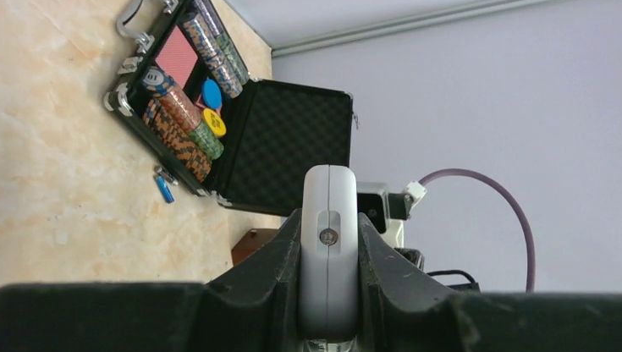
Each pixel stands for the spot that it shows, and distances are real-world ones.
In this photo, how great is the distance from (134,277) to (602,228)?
2.908 feet

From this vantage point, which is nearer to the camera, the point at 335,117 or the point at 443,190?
the point at 335,117

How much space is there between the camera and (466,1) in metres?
0.86

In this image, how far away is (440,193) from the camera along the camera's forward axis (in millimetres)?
858

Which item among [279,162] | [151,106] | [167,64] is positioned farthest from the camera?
[279,162]

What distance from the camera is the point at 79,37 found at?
0.42 meters

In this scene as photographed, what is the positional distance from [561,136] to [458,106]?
23.5 centimetres

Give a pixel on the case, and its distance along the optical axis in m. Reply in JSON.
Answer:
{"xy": [290, 145], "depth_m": 0.674}

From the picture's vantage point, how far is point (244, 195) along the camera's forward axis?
605 mm

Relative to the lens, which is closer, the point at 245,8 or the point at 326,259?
the point at 326,259

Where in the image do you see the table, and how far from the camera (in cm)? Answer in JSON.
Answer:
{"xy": [31, 140], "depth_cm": 36.0}

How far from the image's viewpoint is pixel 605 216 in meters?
0.74

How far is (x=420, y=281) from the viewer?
83mm

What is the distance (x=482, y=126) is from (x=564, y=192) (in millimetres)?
228

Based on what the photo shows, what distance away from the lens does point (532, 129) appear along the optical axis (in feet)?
2.65

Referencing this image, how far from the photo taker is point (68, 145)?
0.40 metres

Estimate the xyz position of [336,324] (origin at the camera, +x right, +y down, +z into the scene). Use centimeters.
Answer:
(0.7, 4.1, 9.9)

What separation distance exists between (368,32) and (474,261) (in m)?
0.62

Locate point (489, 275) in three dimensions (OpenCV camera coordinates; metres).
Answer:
(0.404, 0.225, 0.805)
